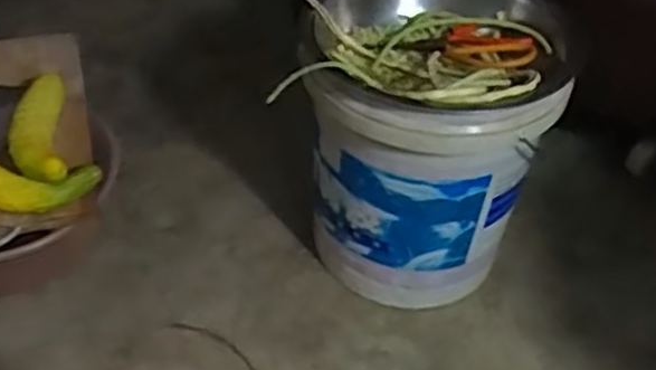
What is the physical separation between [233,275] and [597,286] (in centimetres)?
48.9

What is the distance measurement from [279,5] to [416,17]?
49.5 centimetres

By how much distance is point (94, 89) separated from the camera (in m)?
1.297

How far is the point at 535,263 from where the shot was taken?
1050 millimetres

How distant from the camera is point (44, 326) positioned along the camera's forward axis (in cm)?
90.9

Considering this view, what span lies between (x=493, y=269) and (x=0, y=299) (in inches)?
25.68

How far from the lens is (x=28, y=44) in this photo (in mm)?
1087

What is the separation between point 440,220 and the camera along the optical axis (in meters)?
0.851

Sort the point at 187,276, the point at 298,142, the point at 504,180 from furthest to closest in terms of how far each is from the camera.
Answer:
the point at 298,142 → the point at 187,276 → the point at 504,180

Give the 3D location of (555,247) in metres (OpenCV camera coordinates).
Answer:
(0.318, 0.088, 1.069)

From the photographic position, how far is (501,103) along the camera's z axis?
0.739m

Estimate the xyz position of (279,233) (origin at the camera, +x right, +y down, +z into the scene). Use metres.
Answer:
(-0.067, 0.067, 1.047)

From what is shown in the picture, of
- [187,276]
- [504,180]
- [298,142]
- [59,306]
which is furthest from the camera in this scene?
[298,142]

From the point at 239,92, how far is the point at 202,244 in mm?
343

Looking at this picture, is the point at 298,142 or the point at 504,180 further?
the point at 298,142

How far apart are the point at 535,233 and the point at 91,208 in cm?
61.5

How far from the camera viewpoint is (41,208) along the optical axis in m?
0.845

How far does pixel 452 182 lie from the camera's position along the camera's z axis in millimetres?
799

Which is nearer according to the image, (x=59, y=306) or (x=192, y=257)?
(x=59, y=306)

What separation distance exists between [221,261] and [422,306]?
28.2 centimetres

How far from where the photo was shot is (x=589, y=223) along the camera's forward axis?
1105mm

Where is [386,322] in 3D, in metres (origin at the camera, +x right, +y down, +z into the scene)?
(0.073, 0.174, 0.954)

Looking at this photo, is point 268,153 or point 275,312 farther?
point 268,153
